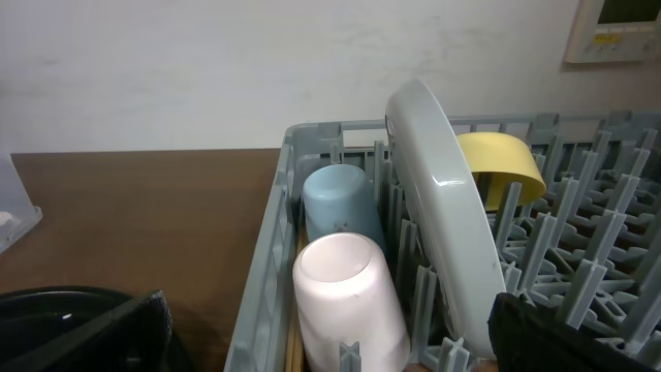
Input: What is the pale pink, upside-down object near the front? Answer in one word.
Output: Cup
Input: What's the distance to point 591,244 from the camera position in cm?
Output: About 31.5 cm
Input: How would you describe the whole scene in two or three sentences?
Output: A grey plastic rack with rows of upright prongs sits on a brown surface against a plain white wall. It holds pink and blue cups, a white dish on its edge and a yellow piece further back. Dark gripper parts show at the bottom, and a white wall-mounted device with a small screen is at the top right.
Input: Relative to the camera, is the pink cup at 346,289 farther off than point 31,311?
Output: No
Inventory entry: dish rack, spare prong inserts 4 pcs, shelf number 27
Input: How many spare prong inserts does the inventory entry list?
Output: 4 pcs
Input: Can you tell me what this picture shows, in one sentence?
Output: A grey dish rack on a brown surface holds a few pieces of colourful tableware and a white dish standing on its edge.
